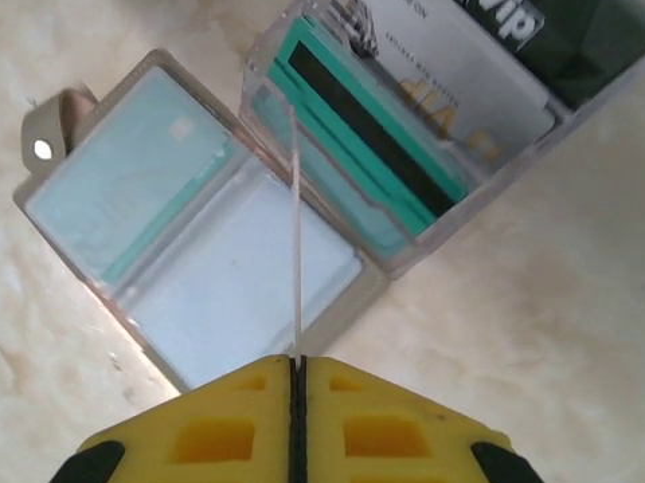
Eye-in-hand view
**Scanning the photo from the right edge inward, does the dark green card at x=538, y=6 show up earlier than the striped teal card at x=371, y=146?**
Yes

**With y measured upward from the image's bottom edge, is the y of the striped teal card at x=371, y=146 greater than the y of the white-grey card at x=445, y=61?**
No

**If the striped teal card at x=371, y=146 and the dark green card at x=538, y=6 were packed in a box in reverse order from how the photo shows them, which side would the striped teal card at x=371, y=146 be on, left or right?**
Right

**Suppose the picture is drawn on a screen starting at its bottom row. Which shows up first, the dark green card at x=538, y=6 or the striped teal card at x=371, y=146?**
The striped teal card

